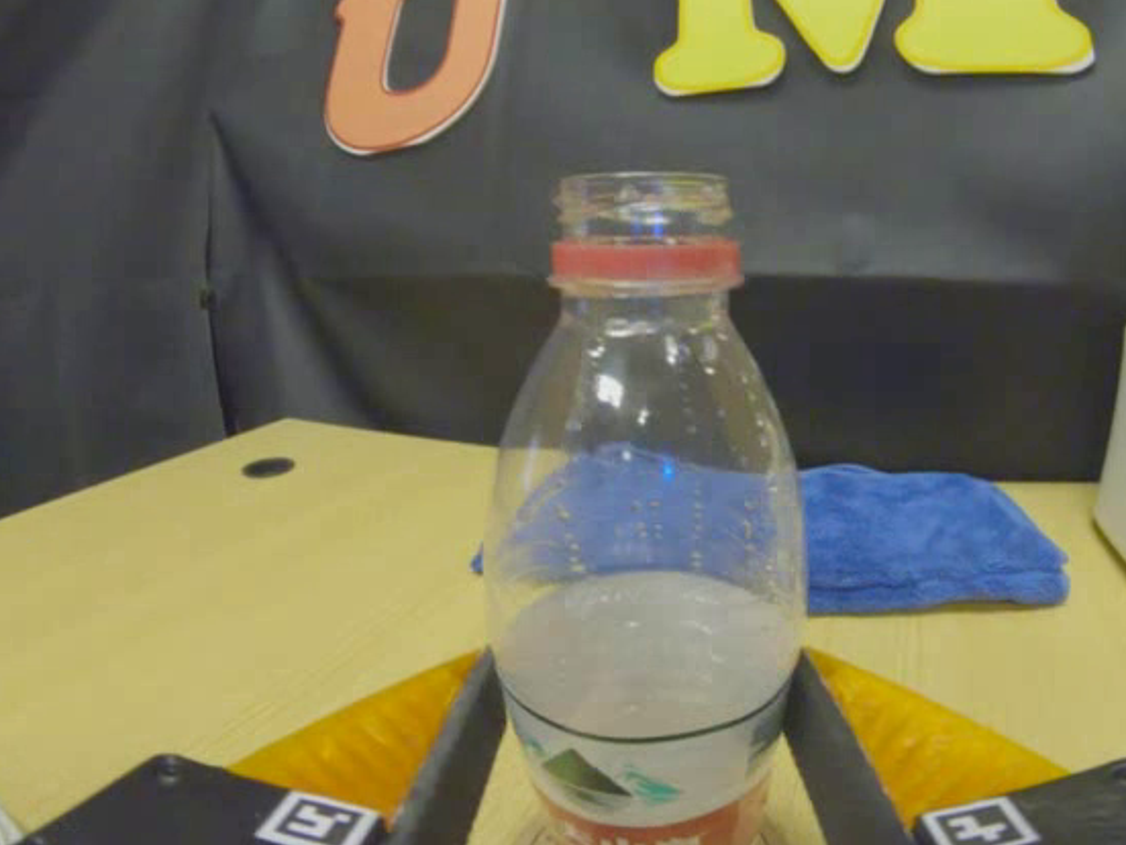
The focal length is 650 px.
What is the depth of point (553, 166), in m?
0.57
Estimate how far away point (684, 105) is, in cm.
50.6
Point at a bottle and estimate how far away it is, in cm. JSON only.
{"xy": [641, 529], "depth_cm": 10.2}
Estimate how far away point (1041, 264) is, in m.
0.41
